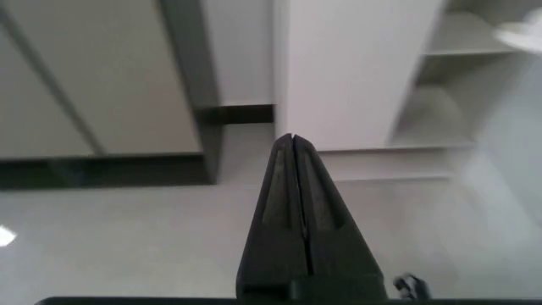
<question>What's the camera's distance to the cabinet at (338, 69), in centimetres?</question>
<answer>approx. 44.0 centimeters</answer>
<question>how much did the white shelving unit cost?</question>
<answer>i can't tell its price from a photo.</answer>
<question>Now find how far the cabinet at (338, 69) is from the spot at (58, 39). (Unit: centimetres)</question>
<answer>approx. 42.1 centimeters</answer>
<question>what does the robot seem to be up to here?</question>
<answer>maybe moving around near some cabinets, gripper closed</answer>
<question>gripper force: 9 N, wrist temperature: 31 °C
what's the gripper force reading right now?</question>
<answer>the gripper force reads 9 N.</answer>
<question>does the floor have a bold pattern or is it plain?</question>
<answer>it looks plain and pale, with no bold pattern.</answer>
